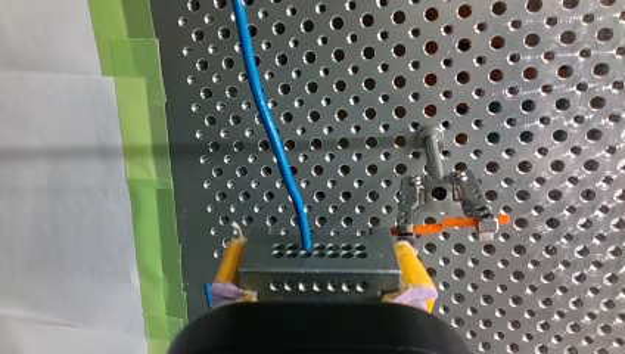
Prompt: is pixel 193,73 more distant from the lens than the clip post located at 438,196
(Y/N)
Response: Y

Prompt: I want to know how far pixel 470,208 is from the clip post located at 438,196. I need it in cm. Round it. Spell it out.
Response: Four centimetres

Prompt: What is the direct line distance between pixel 437,286 and pixel 14,331? I need it in cm. Round it. Spell it out.
Response: Forty-four centimetres

Prompt: Which of pixel 473,103 or pixel 14,331 is the shorter distance from the camera?
Response: Pixel 473,103

Prompt: Can you tell how far pixel 470,208 is from the camera? I need it in cm. Round it. Spell it out.
Response: Sixteen centimetres

Prompt: How far away from the viewer does pixel 437,286 sit? I need it in cm. Round it. Spell it out.
Response: Thirty-four centimetres

Prompt: what is distance of pixel 469,183 to the camera
I need it in cm. Round it. Spell it out.
Response: Eighteen centimetres

